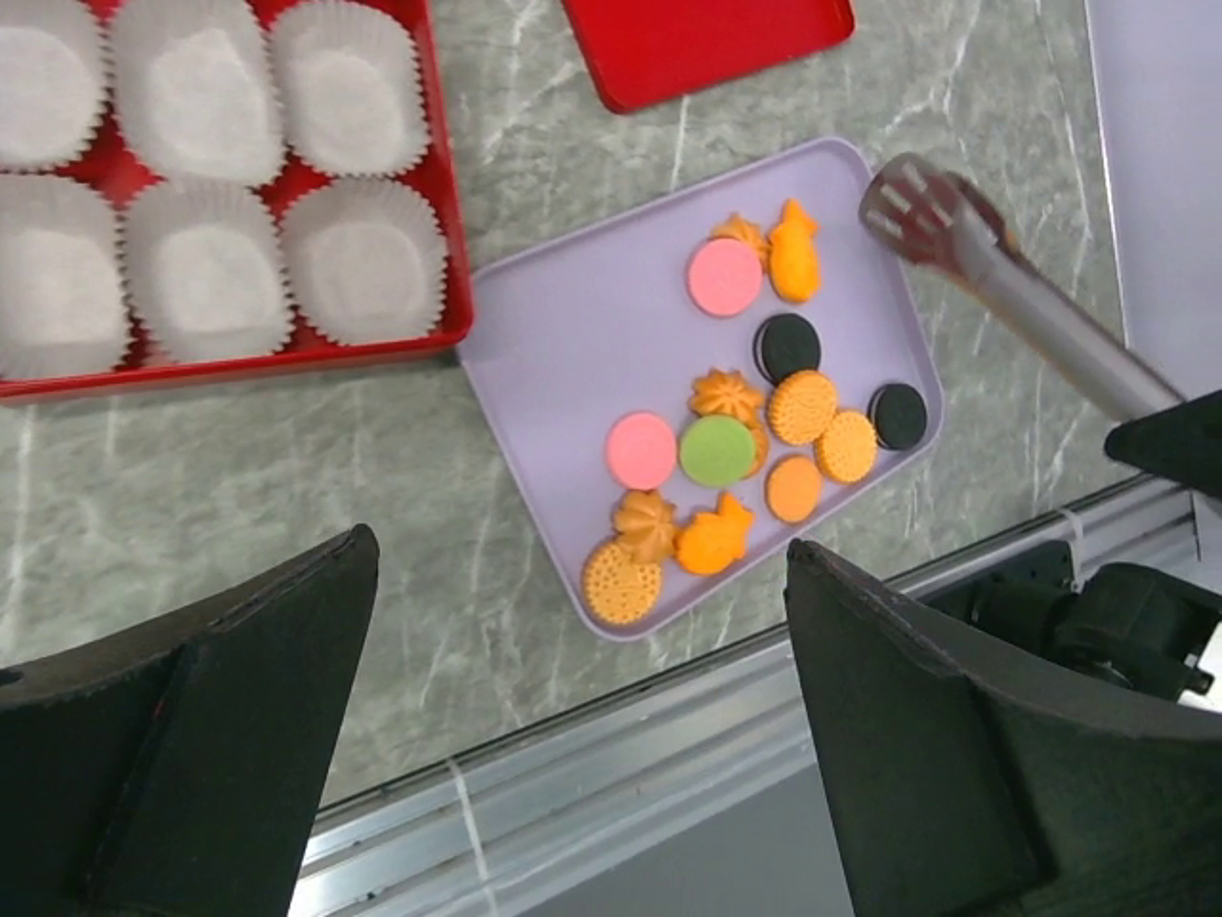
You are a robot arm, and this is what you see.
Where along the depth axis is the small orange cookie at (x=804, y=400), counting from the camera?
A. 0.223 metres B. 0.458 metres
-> B
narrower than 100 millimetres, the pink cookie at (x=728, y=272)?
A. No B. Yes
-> B
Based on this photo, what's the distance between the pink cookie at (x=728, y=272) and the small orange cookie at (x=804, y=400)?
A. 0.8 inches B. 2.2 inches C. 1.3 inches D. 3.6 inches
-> D
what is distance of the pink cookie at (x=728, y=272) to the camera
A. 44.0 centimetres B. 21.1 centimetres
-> A
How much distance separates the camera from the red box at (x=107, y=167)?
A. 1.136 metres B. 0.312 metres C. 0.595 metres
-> B
